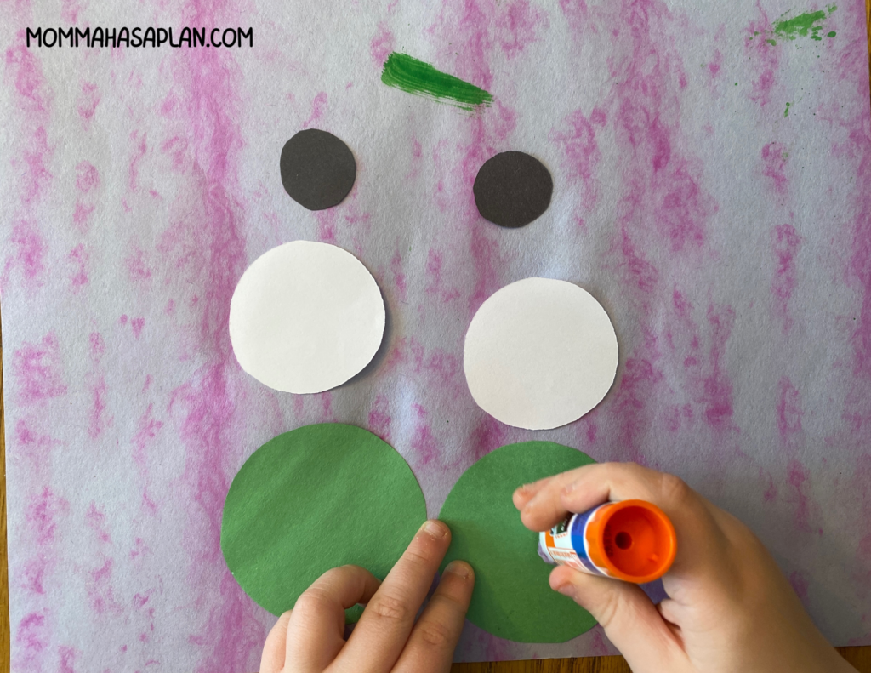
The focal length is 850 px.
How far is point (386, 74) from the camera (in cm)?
30.5
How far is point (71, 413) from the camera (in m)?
0.30
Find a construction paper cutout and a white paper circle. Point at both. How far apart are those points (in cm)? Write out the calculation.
Construction paper cutout: at (316, 510), depth ≈ 30.2 cm
White paper circle: at (539, 353), depth ≈ 30.3 cm
Gap across the image ≈ 9.7 cm
Depth gap = 30.3 − 30.2 = 0.1 cm
Total distance = √(gap across the image² + depth gap²) = √(9.7² + 0.1²) = 9.7 cm
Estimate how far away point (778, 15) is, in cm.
30.7
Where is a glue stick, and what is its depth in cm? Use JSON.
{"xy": [613, 542], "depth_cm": 23.2}
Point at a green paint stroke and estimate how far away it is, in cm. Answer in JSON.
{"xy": [431, 82], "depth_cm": 30.5}
